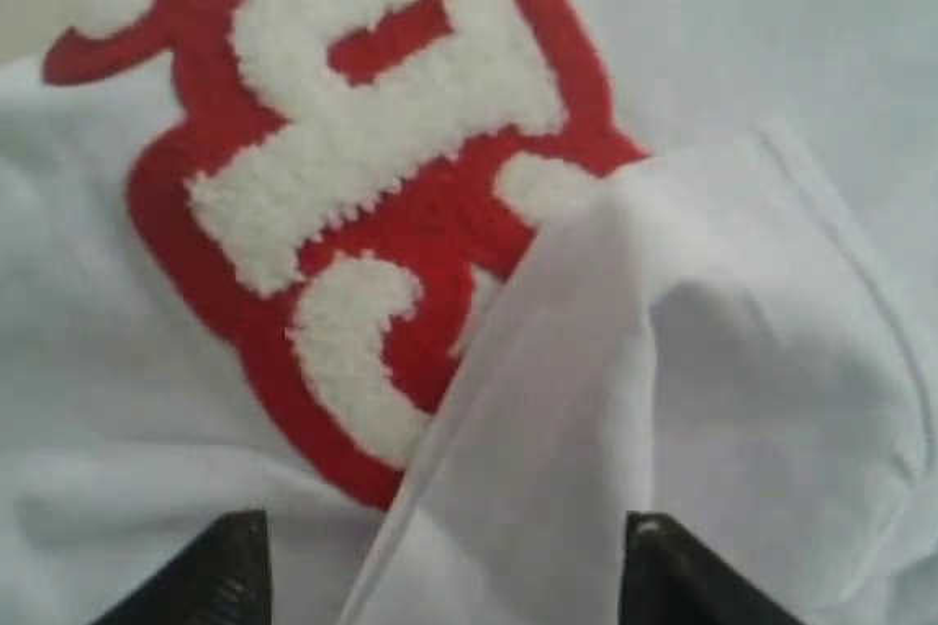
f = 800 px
alignment offset from the tool axis to the logo near (365, 182) (centimeters; use signs: + is right and down) ... [-1.5, -5.1]
forward fingertip travel left to the logo near (365, 182) (centimeters) ... 4.1
